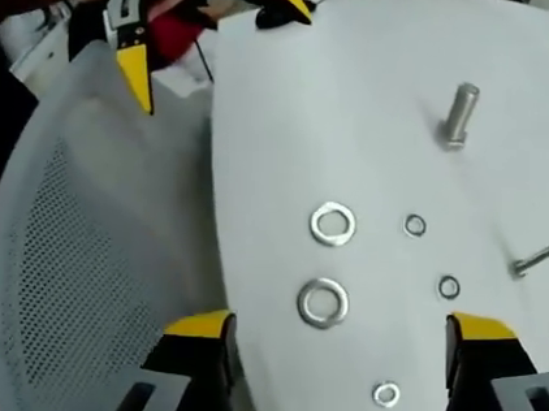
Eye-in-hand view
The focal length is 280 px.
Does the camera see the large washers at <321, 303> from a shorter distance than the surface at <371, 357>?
no
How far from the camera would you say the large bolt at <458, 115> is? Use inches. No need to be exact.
about 7 inches
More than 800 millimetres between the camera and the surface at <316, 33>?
no
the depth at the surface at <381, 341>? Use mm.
about 160 millimetres
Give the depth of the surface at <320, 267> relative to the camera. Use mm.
about 194 millimetres
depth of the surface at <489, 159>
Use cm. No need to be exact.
about 20 centimetres
